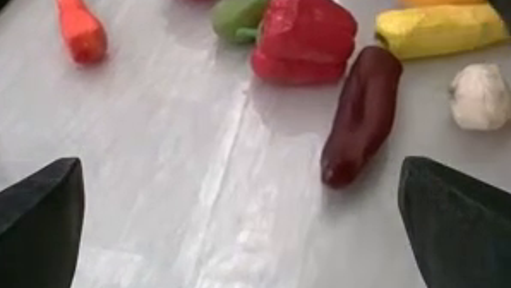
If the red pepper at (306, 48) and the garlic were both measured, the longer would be the red pepper.
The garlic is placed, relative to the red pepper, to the right in this shot.
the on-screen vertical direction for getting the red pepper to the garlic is down
